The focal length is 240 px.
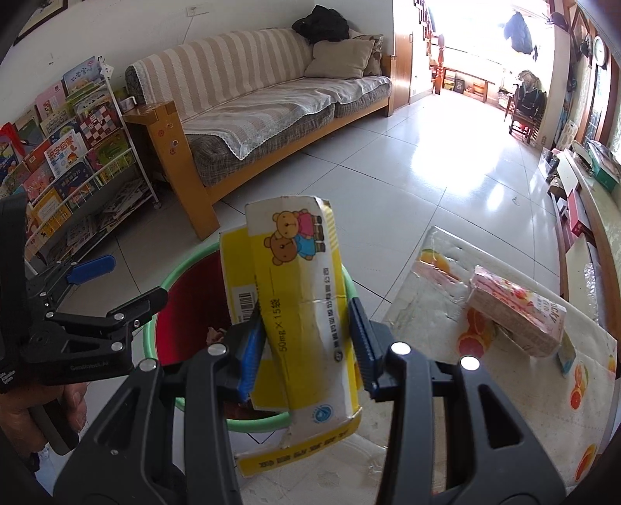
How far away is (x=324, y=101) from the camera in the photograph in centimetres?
108.3

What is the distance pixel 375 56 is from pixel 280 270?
2058 millimetres

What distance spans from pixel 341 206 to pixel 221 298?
2.587ft

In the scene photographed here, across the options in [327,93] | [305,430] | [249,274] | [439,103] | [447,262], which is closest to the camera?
[305,430]

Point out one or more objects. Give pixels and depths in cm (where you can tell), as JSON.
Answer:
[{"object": "yellow carton", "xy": [297, 295], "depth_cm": 9.2}, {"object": "worktop", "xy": [505, 389]}]

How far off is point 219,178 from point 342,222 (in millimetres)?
525

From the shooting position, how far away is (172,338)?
0.815ft

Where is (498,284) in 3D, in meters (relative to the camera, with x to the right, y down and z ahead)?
(0.220, 0.048, 0.210)

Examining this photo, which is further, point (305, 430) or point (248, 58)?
point (248, 58)

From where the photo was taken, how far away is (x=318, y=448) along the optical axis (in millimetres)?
82

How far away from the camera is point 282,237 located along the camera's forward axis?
93mm

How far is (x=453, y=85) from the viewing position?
300.0cm

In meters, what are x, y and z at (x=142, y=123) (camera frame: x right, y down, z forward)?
(-0.580, -0.416, 0.602)

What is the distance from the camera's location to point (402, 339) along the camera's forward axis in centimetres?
22.8

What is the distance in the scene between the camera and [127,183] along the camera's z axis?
1.16m

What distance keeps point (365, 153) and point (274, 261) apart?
1.43 m

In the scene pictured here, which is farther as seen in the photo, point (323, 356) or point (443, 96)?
point (443, 96)

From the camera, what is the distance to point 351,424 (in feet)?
0.29
